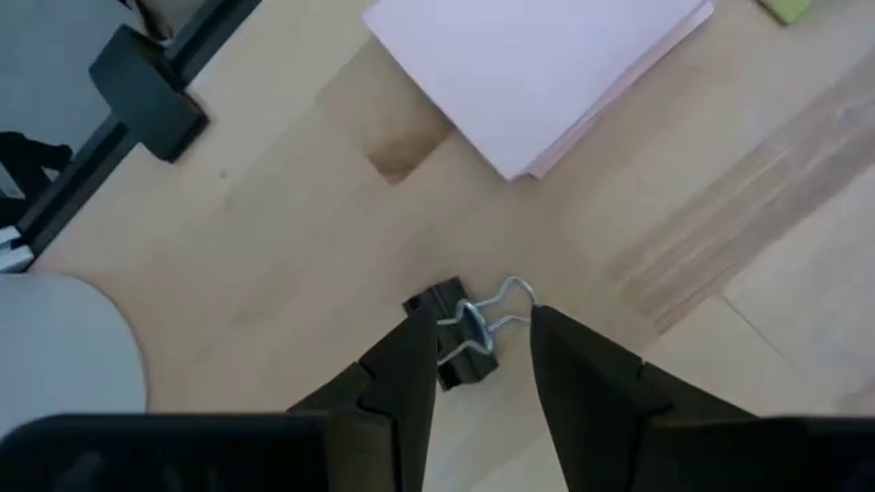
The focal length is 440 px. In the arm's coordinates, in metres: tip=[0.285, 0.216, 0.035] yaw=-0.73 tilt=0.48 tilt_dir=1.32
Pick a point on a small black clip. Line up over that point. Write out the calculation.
Small black clip: at (451, 343)
Where the gripper would land: (500, 310)
Offset right in the picture: about -0.016 m
Offset up in the picture: about -0.010 m
Picture right, in the arm's axes = (cos(yaw), sin(yaw)) = (cos(-0.73), sin(-0.73)) = (0.745, -0.667)
Picture up, in the arm's axes = (-sin(yaw), cos(yaw)) = (0.667, 0.745)
Move = offset right * picture right + offset up * picture up = -0.016 * (0.745, -0.667) + (-0.010) * (0.667, 0.745) = (-0.019, 0.003) m
Target = tip + move = (0.285, 0.216) + (-0.019, 0.003) = (0.266, 0.219) m
Length of the move = sqrt((-0.019)^2 + 0.003^2) = 0.019 m
Lined up already (within 0.02 m)? 0.019 < 0.02, so yes
